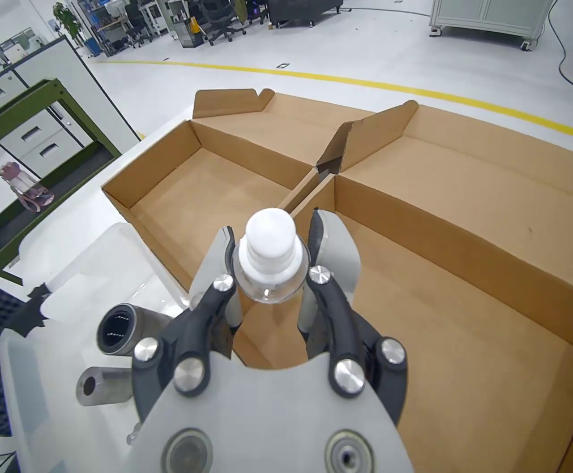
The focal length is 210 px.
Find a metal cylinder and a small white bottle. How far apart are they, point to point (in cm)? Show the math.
Metal cylinder: at (118, 325), depth: about 23.4 cm
Small white bottle: at (271, 258), depth: about 8.3 cm
Difference across the image: about 20.5 cm
Depth difference = 23.4 - 8.3 = 15.1 cm
Total distance = sqrt(difference across the image^2 + depth difference^2) = sqrt(20.5^2 + 15.1^2) = 25.5 cm
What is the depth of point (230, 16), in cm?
307.2
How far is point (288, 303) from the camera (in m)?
0.254
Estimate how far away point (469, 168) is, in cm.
26.8
